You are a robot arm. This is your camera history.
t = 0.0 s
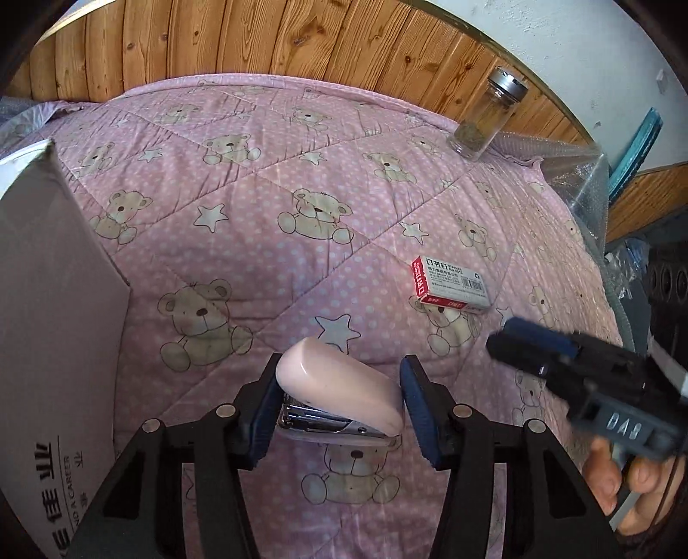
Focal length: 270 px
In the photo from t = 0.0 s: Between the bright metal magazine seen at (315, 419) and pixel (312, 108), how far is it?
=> 37.7 cm
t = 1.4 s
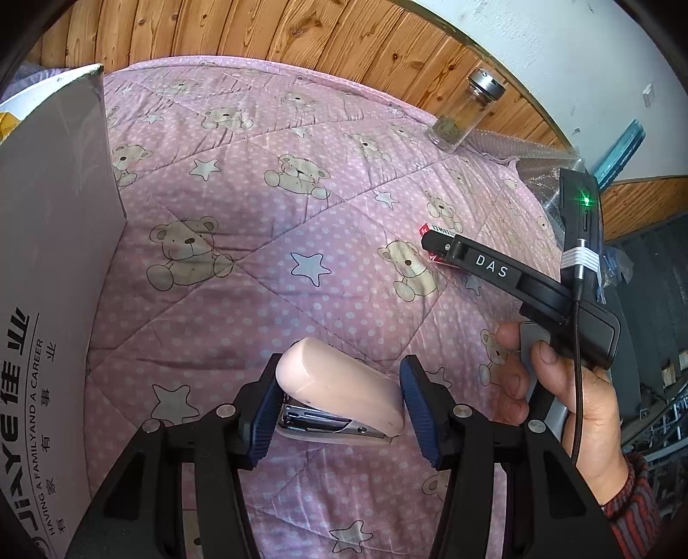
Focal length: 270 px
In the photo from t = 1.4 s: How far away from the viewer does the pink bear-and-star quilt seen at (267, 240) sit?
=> 18.1 cm
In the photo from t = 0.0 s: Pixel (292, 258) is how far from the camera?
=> 18.5 cm
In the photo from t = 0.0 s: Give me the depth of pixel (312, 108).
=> 31.0 cm
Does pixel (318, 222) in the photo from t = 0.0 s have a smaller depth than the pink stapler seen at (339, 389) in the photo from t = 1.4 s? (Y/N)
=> N
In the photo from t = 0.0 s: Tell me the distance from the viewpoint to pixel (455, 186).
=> 30.9 cm
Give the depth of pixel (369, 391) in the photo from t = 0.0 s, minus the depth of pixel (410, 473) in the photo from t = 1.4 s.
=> -4.1 cm
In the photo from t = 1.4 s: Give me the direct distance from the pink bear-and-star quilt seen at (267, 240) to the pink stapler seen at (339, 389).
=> 12.4 cm
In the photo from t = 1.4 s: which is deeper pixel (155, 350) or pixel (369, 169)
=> pixel (369, 169)
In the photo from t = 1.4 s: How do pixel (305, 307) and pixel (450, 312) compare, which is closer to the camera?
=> pixel (305, 307)
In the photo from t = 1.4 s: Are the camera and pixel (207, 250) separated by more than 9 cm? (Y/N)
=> Y
